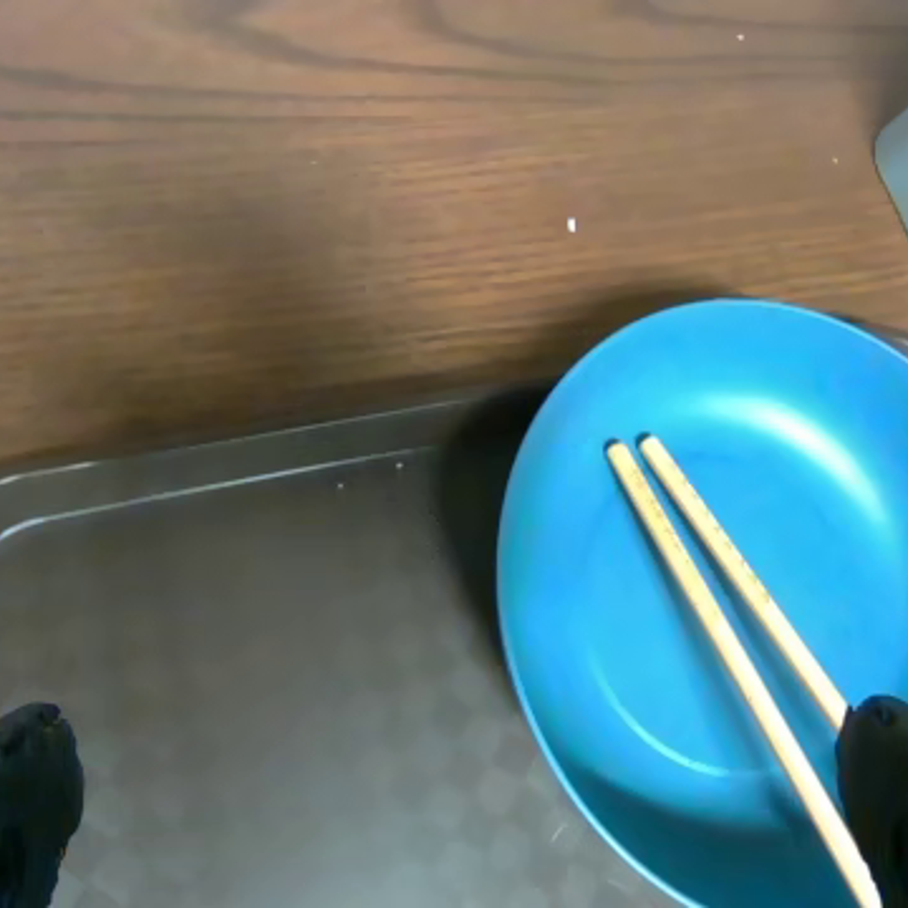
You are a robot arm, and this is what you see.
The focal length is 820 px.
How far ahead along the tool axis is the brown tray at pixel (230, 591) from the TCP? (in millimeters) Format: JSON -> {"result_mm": 148}
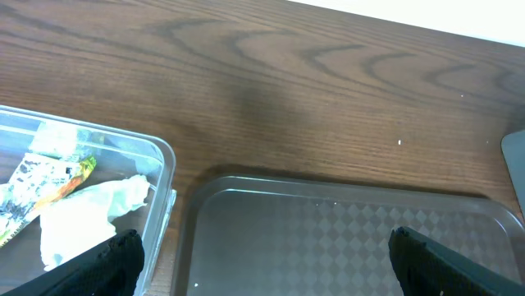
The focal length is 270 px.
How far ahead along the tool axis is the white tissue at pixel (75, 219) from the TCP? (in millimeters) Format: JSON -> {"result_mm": 107}
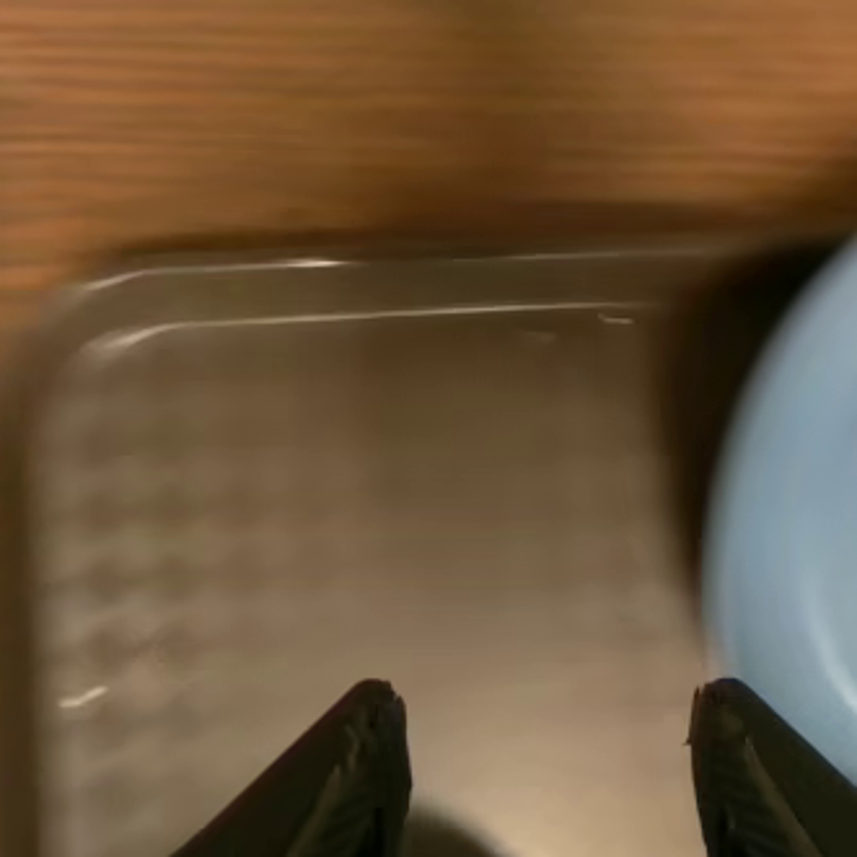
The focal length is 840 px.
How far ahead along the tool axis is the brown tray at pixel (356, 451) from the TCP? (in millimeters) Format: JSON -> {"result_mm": 126}
